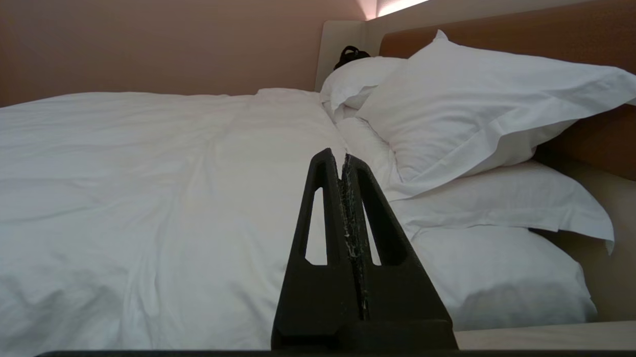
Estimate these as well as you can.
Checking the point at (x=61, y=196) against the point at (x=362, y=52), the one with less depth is the point at (x=61, y=196).
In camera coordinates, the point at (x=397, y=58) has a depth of 136.7 cm.
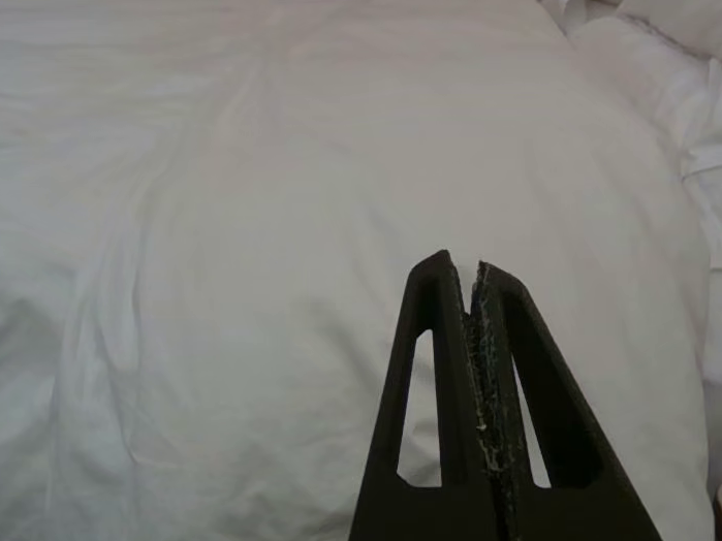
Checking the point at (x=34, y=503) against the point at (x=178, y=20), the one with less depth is the point at (x=34, y=503).
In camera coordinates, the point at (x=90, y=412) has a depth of 40.1 cm.
